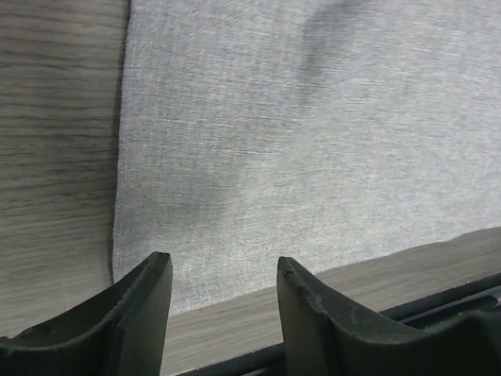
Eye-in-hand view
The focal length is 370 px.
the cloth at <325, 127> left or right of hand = right
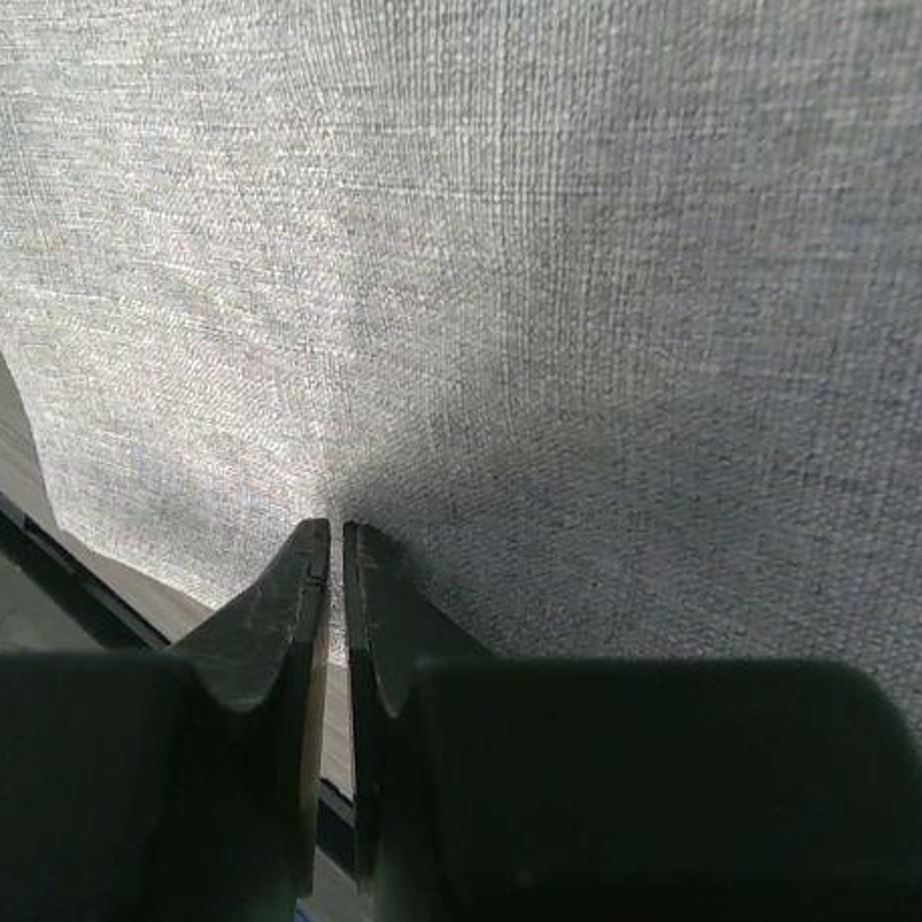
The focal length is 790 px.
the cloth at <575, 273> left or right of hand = right
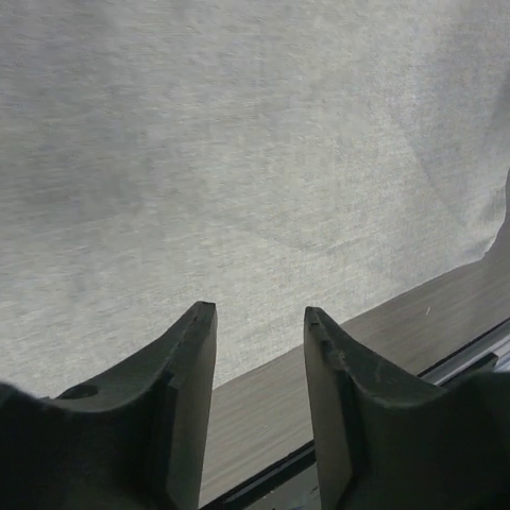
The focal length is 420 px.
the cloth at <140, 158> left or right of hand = left
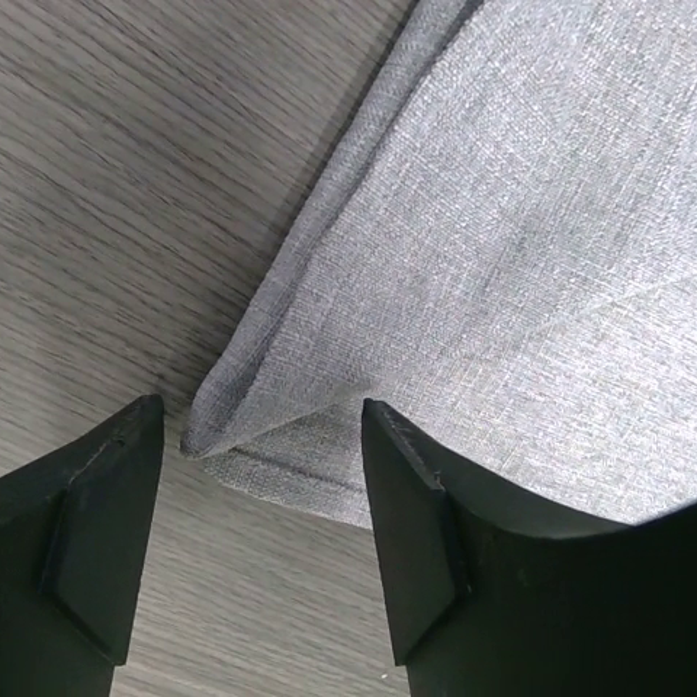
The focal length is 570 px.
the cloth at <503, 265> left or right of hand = right
